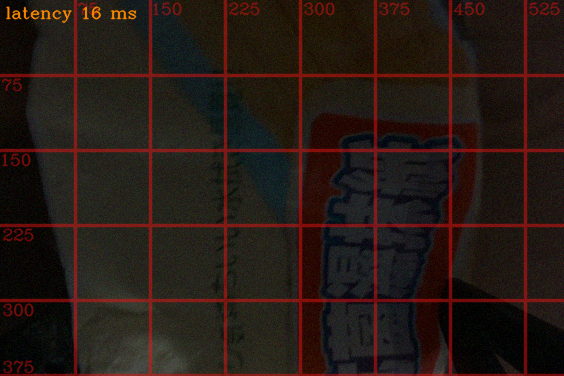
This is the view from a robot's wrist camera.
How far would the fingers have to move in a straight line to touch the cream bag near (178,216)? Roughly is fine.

35 mm

